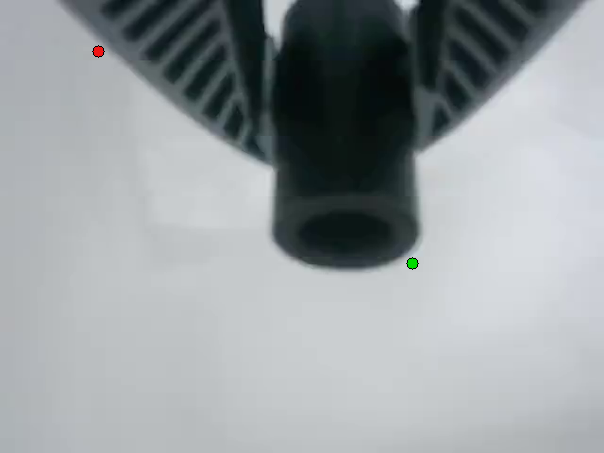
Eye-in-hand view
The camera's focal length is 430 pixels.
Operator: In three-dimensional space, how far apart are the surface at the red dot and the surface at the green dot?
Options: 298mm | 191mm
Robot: 191mm
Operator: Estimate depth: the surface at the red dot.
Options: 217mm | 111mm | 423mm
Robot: 217mm
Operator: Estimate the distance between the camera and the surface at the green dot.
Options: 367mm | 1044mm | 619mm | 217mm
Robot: 217mm
